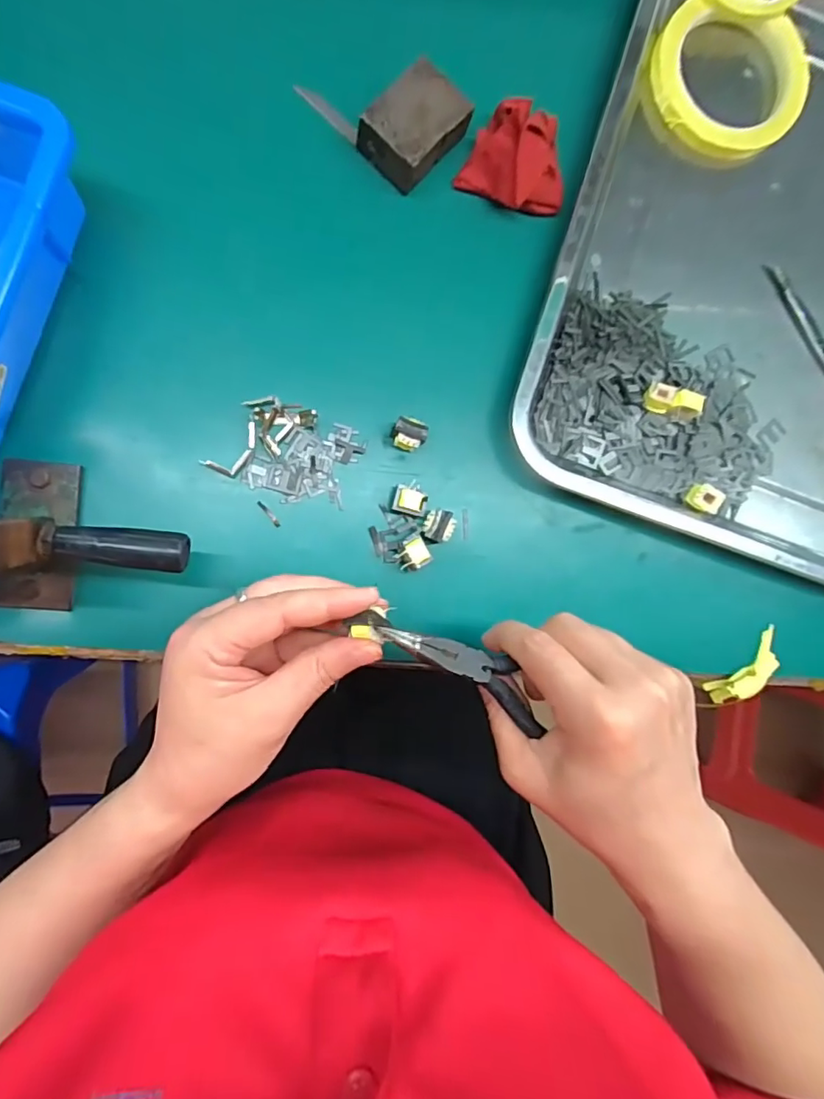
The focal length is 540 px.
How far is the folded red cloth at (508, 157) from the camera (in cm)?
32.8
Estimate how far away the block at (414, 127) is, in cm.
31.6
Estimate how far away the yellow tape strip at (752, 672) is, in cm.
35.2
